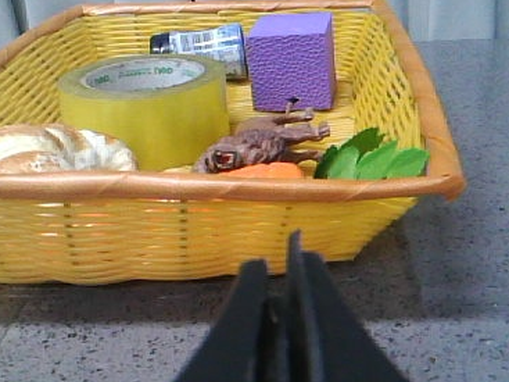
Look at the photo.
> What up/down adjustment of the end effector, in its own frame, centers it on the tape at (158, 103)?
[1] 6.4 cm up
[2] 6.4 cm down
2
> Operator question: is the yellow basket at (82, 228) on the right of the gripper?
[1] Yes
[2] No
2
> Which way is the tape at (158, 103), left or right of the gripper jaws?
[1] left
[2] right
1
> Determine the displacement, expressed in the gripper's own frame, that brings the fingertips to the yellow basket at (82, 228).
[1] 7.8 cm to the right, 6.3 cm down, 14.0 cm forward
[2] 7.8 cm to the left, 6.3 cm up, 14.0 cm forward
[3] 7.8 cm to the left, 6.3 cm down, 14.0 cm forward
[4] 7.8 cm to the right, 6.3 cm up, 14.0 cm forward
3
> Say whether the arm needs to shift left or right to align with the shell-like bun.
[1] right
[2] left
2
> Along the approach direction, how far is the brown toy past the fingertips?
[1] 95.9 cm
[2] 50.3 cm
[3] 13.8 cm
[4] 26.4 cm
4
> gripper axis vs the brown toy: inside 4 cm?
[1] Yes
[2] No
2
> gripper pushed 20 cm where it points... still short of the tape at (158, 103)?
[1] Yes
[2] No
1
